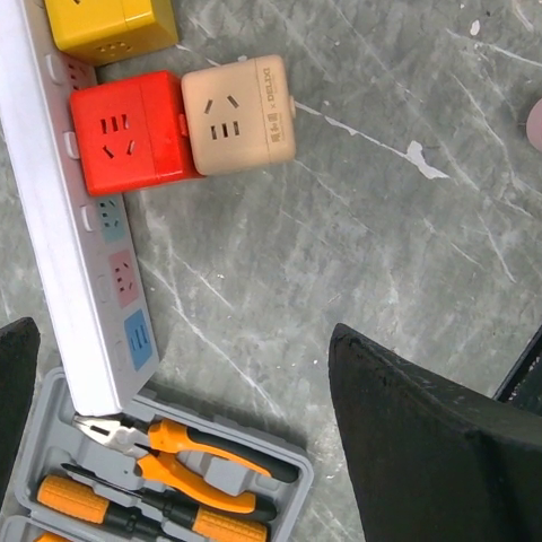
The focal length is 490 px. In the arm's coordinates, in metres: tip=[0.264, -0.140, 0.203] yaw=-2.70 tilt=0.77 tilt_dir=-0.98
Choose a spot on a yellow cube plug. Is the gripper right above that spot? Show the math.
Yellow cube plug: at (99, 23)
Where the gripper would land: (234, 263)
Offset right in the picture ≈ -0.069 m
Offset up in the picture ≈ 0.135 m
Picture right, in the arm's axes = (cos(yaw), sin(yaw)) = (cos(-2.70), sin(-2.70)) = (-0.904, -0.427)
Picture up, in the arm's axes = (-sin(yaw), cos(yaw)) = (0.427, -0.904)
Move = offset right · picture right + offset up · picture up = -0.069 · (-0.904, -0.427) + 0.135 · (0.427, -0.904) = (0.120, -0.093) m
Goal = tip + move = (0.264, -0.140) + (0.120, -0.093) = (0.384, -0.233) m
Length of the move = √(0.120² + (-0.093)²) = 0.152 m
Lined up (within 0.02 m)? 0.152 ≥ 0.02, so no
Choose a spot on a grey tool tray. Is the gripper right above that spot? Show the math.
Grey tool tray: at (177, 474)
Where the gripper would land: (234, 263)
Offset right in the picture ≈ -0.037 m
Offset up in the picture ≈ -0.151 m
Picture right, in the arm's axes = (cos(yaw), sin(yaw)) = (cos(-2.70), sin(-2.70)) = (-0.904, -0.427)
Picture up, in the arm's axes = (-sin(yaw), cos(yaw)) = (0.427, -0.904)
Move = offset right · picture right + offset up · picture up = -0.037 · (-0.904, -0.427) + (-0.151) · (0.427, -0.904) = (-0.031, 0.152) m
Goal = tip + move = (0.264, -0.140) + (-0.031, 0.152) = (0.233, 0.012) m
Length of the move = √((-0.031)² + 0.152²) = 0.155 m
Lined up (within 0.02 m)? 0.155 ≥ 0.02, so no
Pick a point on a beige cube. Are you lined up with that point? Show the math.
Beige cube: at (239, 113)
Where the gripper would land: (234, 263)
Offset right in the picture ≈ 0.006 m
Offset up in the picture ≈ 0.089 m
Picture right, in the arm's axes = (cos(yaw), sin(yaw)) = (cos(-2.70), sin(-2.70)) = (-0.904, -0.427)
Picture up, in the arm's axes = (-sin(yaw), cos(yaw)) = (0.427, -0.904)
Move = offset right · picture right + offset up · picture up = 0.006 · (-0.904, -0.427) + 0.089 · (0.427, -0.904) = (0.033, -0.083) m
Goal = tip + move = (0.264, -0.140) + (0.033, -0.083) = (0.297, -0.223) m
Length of the move = √(0.033² + (-0.083)²) = 0.089 m
Lined up (within 0.02 m)? 0.089 ≥ 0.02, so no
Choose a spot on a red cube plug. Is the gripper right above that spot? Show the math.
Red cube plug: at (127, 132)
Where the gripper would land: (234, 263)
Offset right in the picture ≈ -0.056 m
Offset up in the picture ≈ 0.078 m
Picture right, in the arm's axes = (cos(yaw), sin(yaw)) = (cos(-2.70), sin(-2.70)) = (-0.904, -0.427)
Picture up, in the arm's axes = (-sin(yaw), cos(yaw)) = (0.427, -0.904)
Move = offset right · picture right + offset up · picture up = -0.056 · (-0.904, -0.427) + 0.078 · (0.427, -0.904) = (0.084, -0.047) m
Goal = tip + move = (0.264, -0.140) + (0.084, -0.047) = (0.348, -0.187) m
Length of the move = √(0.084² + (-0.047)²) = 0.096 m
Lined up (within 0.02 m)? 0.096 ≥ 0.02, so no
